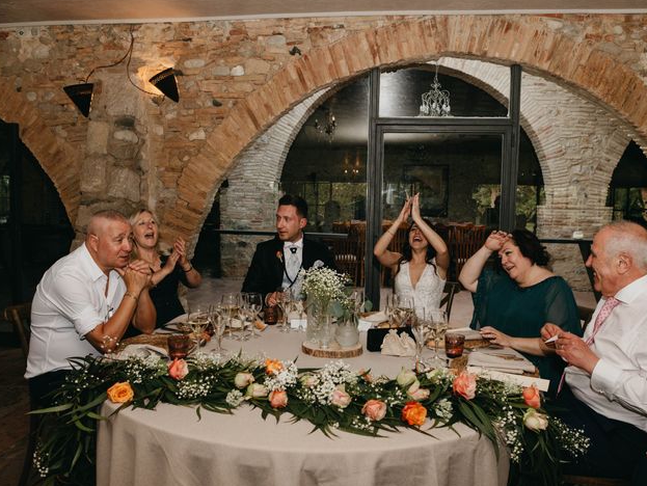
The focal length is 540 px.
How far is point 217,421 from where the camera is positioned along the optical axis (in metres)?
1.74

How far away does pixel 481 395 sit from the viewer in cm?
185

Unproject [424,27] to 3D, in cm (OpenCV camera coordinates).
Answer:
(87, -186, 464)

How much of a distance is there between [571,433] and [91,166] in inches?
169

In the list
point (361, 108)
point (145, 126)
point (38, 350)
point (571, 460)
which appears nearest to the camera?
point (571, 460)

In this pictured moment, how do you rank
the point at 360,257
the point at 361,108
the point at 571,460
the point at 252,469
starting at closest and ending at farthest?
the point at 252,469, the point at 571,460, the point at 360,257, the point at 361,108

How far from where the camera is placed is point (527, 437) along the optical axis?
1.86 m

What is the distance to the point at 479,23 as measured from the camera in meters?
4.60

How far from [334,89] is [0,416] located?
4883 mm

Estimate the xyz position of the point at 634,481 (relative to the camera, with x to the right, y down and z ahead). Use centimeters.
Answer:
(112, 86, 194)

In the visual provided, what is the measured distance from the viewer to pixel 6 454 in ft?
10.7

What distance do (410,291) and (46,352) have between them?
244cm

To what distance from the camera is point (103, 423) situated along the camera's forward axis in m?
1.90

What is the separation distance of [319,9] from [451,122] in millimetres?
1533

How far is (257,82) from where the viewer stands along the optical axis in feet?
16.2

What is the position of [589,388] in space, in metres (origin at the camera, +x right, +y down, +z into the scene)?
(1.14, 0.63, 2.31)

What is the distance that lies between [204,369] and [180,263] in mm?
1978

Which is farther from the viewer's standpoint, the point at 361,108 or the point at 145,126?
the point at 361,108

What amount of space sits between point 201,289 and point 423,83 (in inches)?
210

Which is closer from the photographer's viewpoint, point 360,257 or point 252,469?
point 252,469

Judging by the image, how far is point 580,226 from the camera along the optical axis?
8628 mm

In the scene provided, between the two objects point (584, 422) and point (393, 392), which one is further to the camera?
point (584, 422)

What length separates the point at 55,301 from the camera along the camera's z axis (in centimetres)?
253
